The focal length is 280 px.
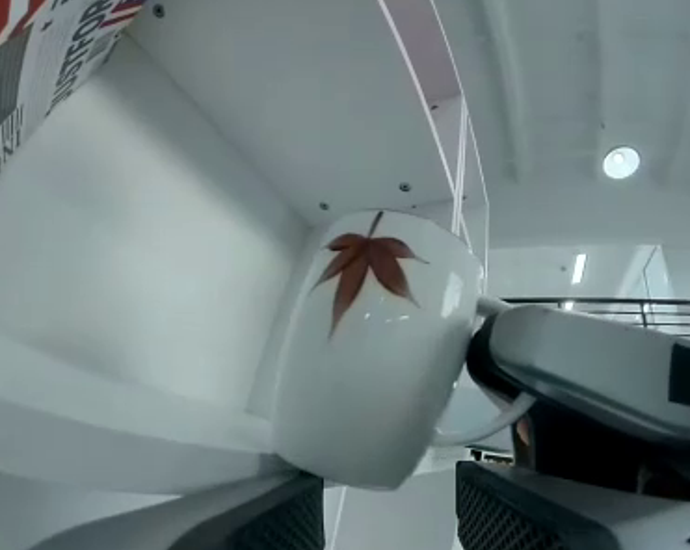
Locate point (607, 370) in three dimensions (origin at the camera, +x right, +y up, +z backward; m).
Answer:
(0.073, -0.024, -0.055)

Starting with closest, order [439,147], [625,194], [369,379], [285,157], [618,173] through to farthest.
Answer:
[369,379] < [439,147] < [285,157] < [618,173] < [625,194]

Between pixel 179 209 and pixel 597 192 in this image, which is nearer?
pixel 179 209

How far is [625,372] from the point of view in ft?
0.17

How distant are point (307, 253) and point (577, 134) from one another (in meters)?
5.16

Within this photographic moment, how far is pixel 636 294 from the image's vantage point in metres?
3.85

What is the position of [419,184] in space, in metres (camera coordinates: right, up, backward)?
(0.091, 0.117, -0.350)

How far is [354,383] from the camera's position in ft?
0.26

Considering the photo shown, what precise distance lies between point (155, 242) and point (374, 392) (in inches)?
11.82

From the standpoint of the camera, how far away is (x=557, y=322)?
6.8 centimetres

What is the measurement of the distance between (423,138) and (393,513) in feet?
1.98

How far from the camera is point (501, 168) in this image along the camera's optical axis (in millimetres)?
4505

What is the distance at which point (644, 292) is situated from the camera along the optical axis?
12.147 ft

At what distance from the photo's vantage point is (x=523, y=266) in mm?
5169

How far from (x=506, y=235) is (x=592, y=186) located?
182.9cm

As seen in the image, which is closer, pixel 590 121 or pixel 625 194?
pixel 590 121

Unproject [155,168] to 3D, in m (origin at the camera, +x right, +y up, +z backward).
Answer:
(-0.205, 0.122, -0.282)

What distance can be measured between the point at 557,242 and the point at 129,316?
615.8 centimetres

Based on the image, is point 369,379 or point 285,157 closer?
point 369,379

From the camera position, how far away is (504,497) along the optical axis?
0.05 metres

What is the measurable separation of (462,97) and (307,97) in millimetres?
379

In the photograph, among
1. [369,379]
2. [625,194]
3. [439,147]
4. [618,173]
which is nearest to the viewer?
[369,379]

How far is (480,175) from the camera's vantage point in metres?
0.63
